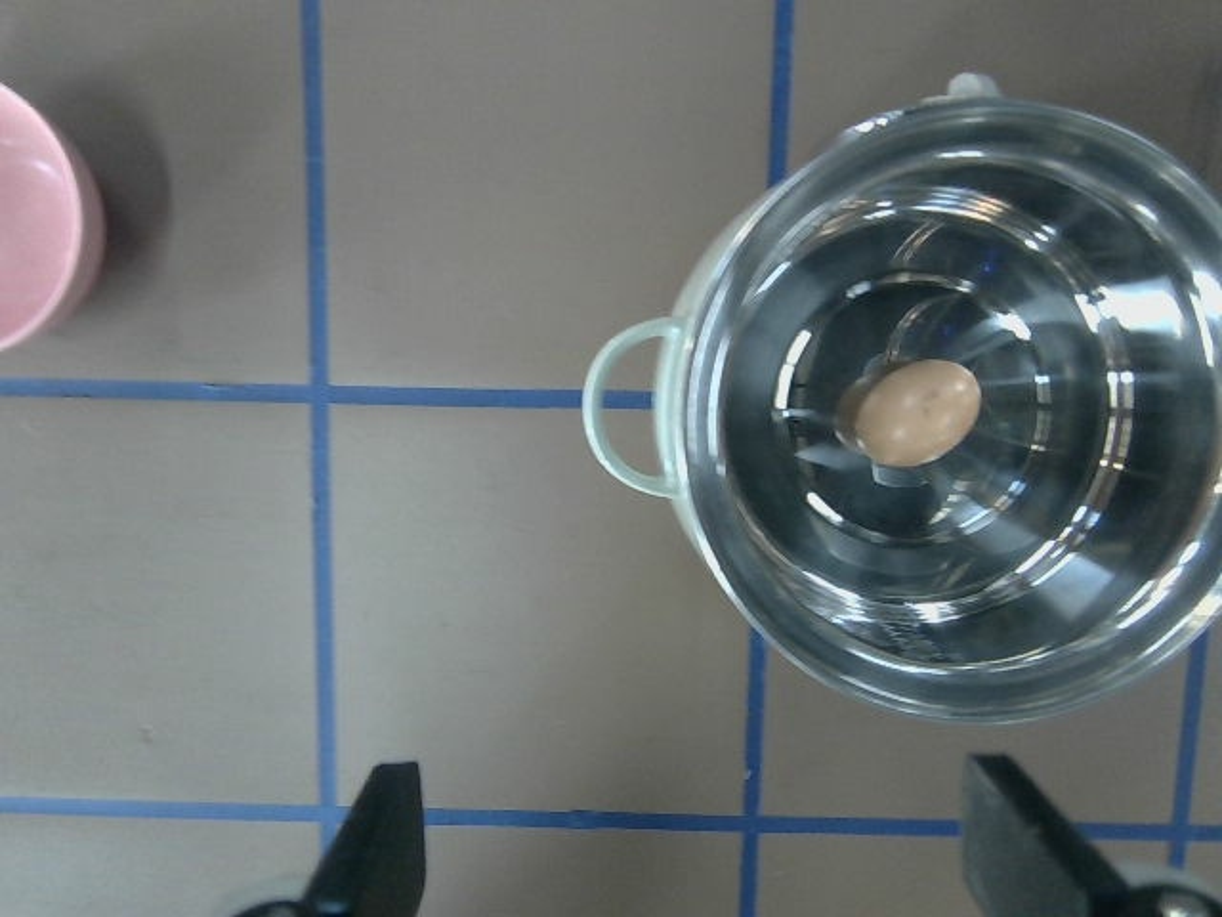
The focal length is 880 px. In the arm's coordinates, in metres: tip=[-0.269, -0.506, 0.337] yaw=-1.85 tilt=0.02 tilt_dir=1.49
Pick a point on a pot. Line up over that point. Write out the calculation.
Pot: at (999, 574)
Going straight down, the gripper lands at: (651, 499)
Error right in the picture ~ 0.168 m
Error up in the picture ~ -0.029 m
Picture right, in the arm's axes = (cos(yaw), sin(yaw)) = (cos(-1.85), sin(-1.85)) = (-0.276, -0.961)
Picture up, in the arm's axes = (-sin(yaw), cos(yaw)) = (0.961, -0.276)
Move = error right * picture right + error up * picture up = 0.168 * (-0.276, -0.961) + (-0.029) * (0.961, -0.276) = (-0.074, -0.153) m
Target = tip + move = (-0.269, -0.506) + (-0.074, -0.153) = (-0.343, -0.659) m
Length of the move = sqrt((-0.074)**2 + (-0.153)**2) = 0.170 m
Lined up before moving (within 0.02 m)? 0.170 >= 0.02, so no
